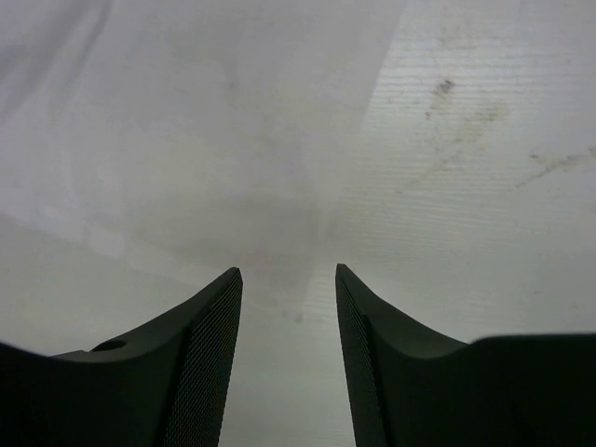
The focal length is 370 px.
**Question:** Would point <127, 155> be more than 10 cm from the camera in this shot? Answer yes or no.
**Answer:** Yes

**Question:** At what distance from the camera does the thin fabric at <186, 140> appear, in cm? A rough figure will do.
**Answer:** Around 23 cm.

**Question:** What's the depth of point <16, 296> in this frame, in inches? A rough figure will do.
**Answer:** 11 in.

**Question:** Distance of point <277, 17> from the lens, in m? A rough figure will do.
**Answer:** Maybe 0.22 m.

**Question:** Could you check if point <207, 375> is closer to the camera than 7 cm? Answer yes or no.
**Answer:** No

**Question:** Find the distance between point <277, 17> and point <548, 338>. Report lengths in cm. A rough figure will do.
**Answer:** About 23 cm apart.

